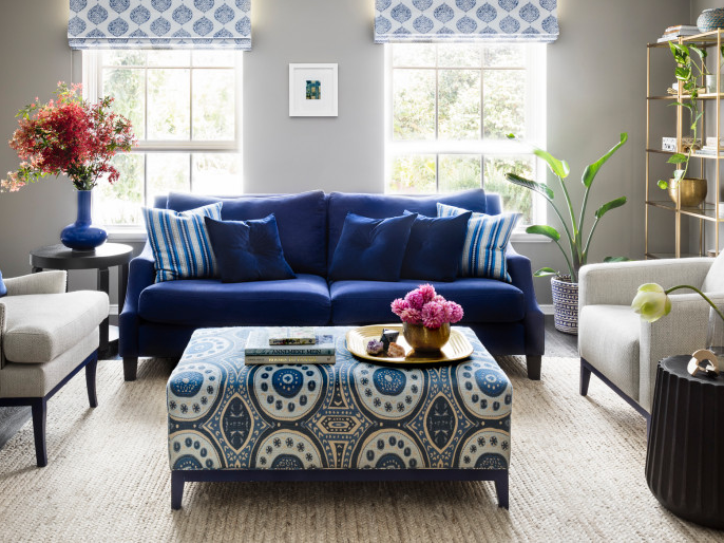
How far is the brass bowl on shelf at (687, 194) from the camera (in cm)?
441.0
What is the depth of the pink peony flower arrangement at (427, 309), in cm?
263.3
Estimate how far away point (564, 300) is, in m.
4.621
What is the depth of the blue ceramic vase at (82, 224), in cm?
404.3
